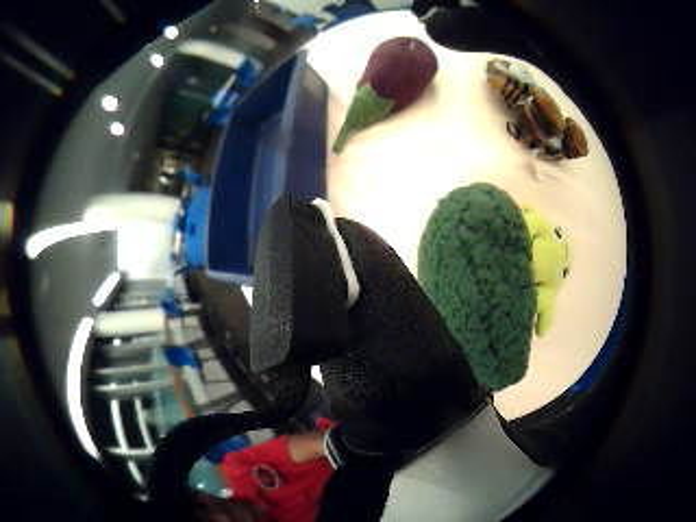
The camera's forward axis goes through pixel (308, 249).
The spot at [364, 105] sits 15.3 centimeters from the camera.
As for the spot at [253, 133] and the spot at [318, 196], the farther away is the spot at [253, 133].
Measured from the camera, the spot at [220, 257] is 30.3 centimeters away.
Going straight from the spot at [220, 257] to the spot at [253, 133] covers 31.4 centimeters.
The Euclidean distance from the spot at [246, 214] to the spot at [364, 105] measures 29.0 centimeters.
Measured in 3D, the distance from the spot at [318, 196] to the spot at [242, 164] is 25.7 centimeters.
